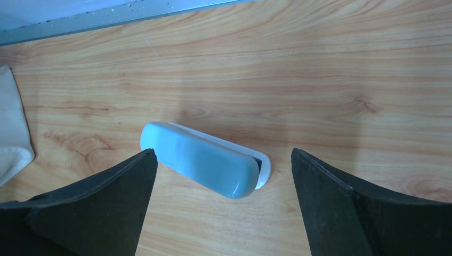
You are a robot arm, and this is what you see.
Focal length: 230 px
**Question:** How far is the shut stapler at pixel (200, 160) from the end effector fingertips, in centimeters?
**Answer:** 1.1 centimeters

